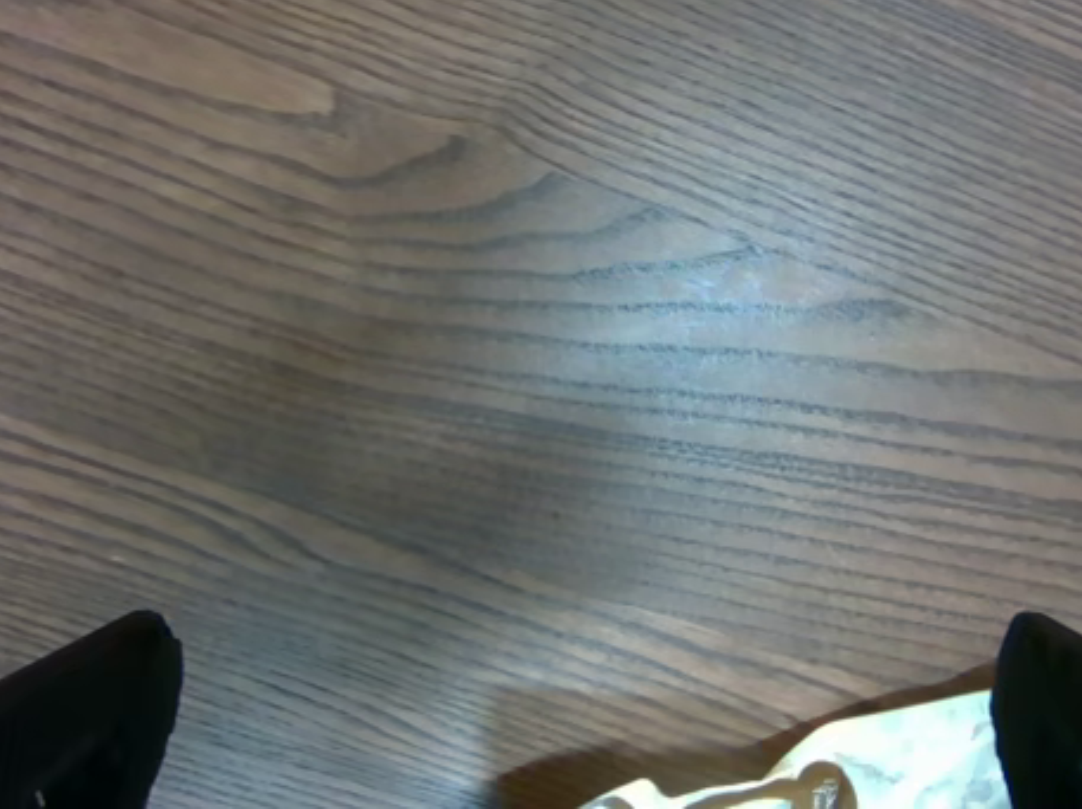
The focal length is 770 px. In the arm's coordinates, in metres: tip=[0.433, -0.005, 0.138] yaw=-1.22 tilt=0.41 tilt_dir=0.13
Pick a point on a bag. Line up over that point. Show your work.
Bag: pixel (884, 751)
Going straight down, the gripper lands at: (529, 466)
Error right in the image ≈ 0.121 m
Error up in the image ≈ -0.098 m
Image right, in the arm's axes = (cos(yaw), sin(yaw)) = (cos(-1.22), sin(-1.22)) = (0.344, -0.939)
Image up, in the arm's axes = (-sin(yaw), cos(yaw)) = (0.939, 0.344)
Move = error right * image right + error up * image up = 0.121 * (0.344, -0.939) + (-0.098) * (0.939, 0.344) = (-0.050, -0.147) m
Target = tip + move = (0.433, -0.005) + (-0.050, -0.147) = (0.383, -0.152) m
Distance to move = sqrt((-0.050)^2 + (-0.147)^2) = 0.155 m
Lined up already (within 0.02 m)? 0.155 >= 0.02, so no
